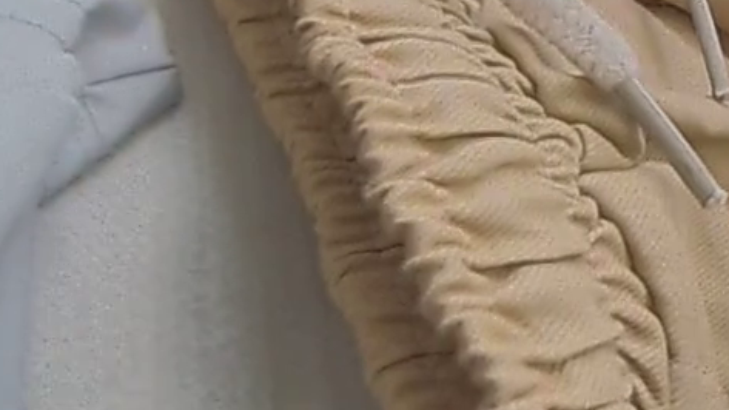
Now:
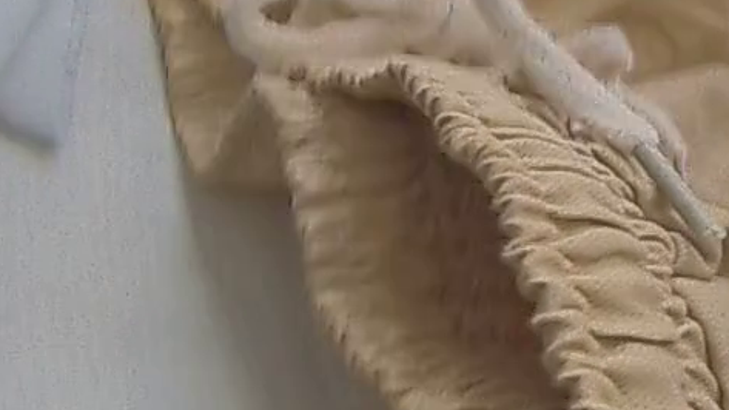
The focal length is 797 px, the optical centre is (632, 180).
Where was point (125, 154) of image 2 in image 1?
out of view
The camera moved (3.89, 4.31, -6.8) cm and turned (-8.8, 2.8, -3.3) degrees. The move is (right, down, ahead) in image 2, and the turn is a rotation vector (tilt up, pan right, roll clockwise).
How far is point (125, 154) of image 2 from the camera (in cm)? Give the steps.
Match in image 1: out of view, so can't triangulate
Depth by eye ≈ 13.0 cm
